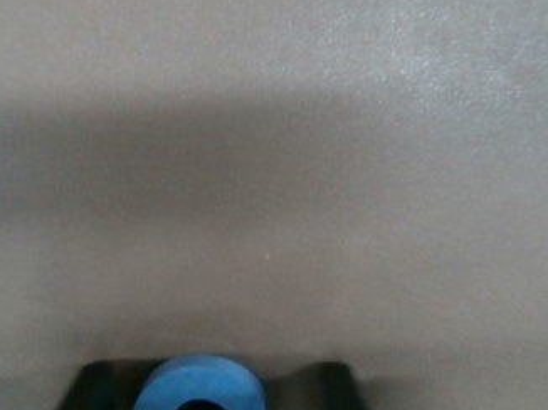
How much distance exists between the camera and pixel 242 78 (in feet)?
0.48

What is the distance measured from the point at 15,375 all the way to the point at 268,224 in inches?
2.77

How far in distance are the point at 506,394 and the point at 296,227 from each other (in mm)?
63

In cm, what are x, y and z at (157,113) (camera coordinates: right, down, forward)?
(-2.7, -2.1, 14.7)

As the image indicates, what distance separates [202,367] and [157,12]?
81mm

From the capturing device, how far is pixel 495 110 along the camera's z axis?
0.479ft

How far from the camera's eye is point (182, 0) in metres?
0.14

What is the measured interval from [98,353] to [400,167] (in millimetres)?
83

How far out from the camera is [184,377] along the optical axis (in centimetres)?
14.9

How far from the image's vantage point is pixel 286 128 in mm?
147

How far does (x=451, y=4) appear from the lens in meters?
0.14

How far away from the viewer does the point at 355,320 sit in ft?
0.50

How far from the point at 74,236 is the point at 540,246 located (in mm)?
107

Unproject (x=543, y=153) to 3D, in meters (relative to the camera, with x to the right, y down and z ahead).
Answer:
(0.061, -0.012, 0.147)

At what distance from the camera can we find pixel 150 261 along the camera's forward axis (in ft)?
0.50

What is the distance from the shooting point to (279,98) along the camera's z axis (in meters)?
0.15

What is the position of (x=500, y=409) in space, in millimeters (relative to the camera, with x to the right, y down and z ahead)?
(53, 47, 156)
